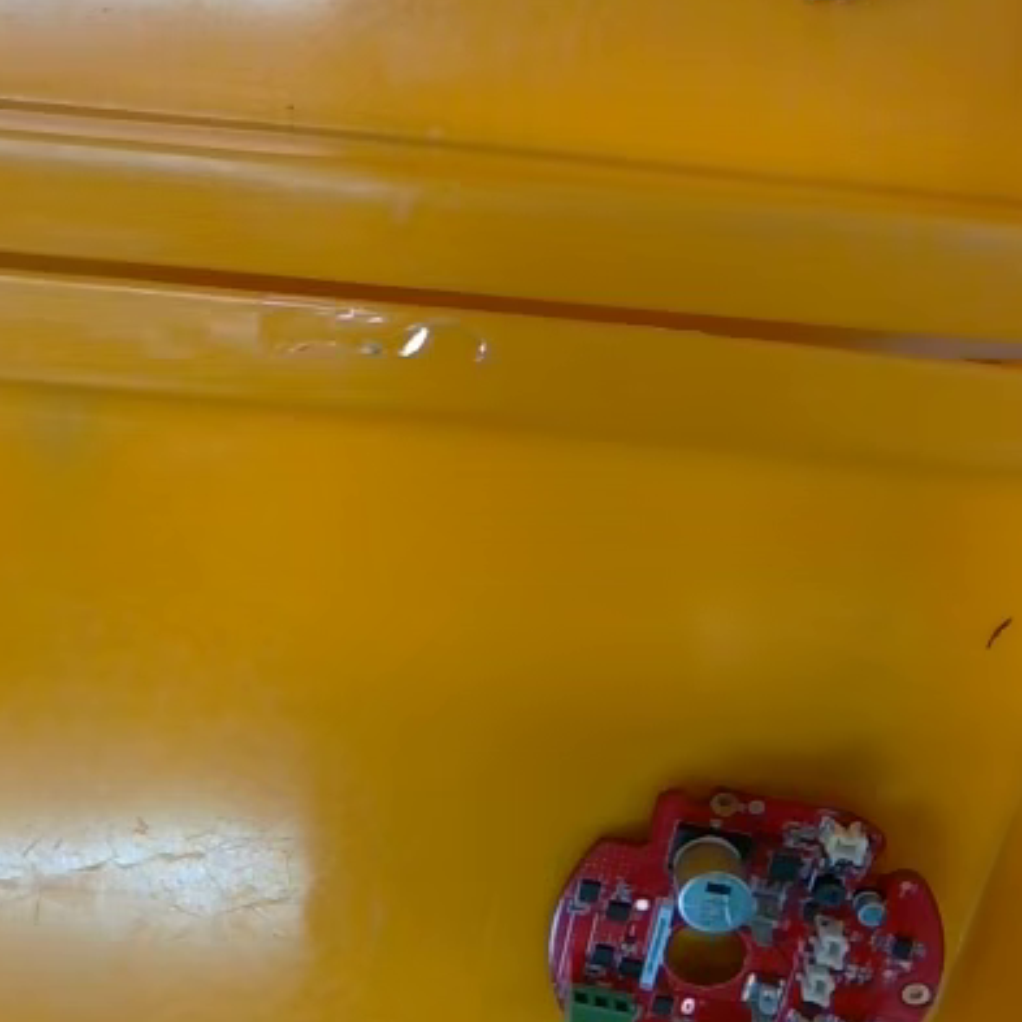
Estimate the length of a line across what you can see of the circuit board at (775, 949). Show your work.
True size: about 9.0 cm
Edge pixels: (561, 904), (938, 984)
Size in the image = sqrt((938 - 561)^2 + (984 - 904)^2) = 385 px
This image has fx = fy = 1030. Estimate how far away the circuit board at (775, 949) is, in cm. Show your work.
Distance from the camera = focal length * true size / size in the image = 1030 * 9.0 / 385 = 24.1 cm
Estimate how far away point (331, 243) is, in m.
0.13
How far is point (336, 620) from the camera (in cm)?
22.4
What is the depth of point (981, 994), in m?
0.25
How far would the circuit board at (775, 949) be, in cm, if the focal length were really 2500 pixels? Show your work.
Distance from the camera = focal length * true size / size in the image = 2500 * 9.0 / 385 = 58.4 cm
